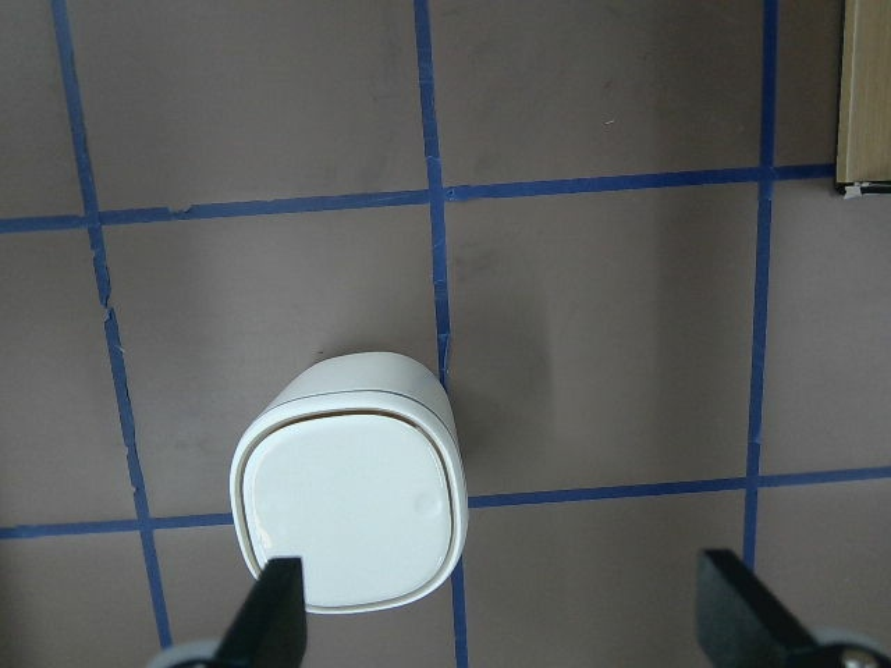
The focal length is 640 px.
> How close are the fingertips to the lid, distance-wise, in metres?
0.204 metres
